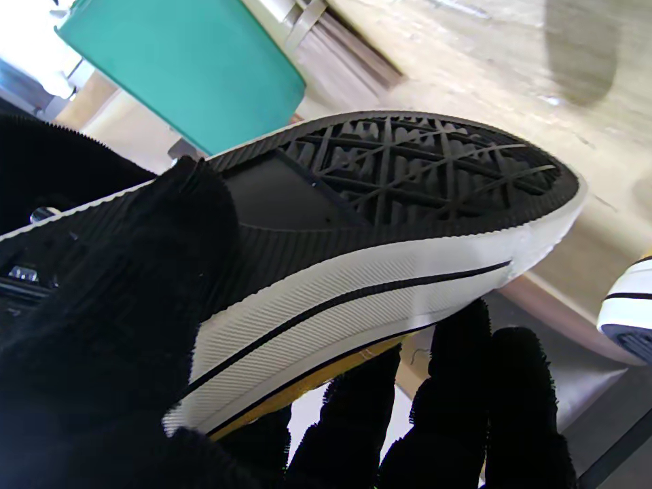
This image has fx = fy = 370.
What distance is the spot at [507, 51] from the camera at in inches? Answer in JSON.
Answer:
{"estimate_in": 6.9}
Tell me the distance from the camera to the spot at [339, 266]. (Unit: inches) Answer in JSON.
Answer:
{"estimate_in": 3.3}
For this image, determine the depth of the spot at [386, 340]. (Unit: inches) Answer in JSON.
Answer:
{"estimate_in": 3.8}
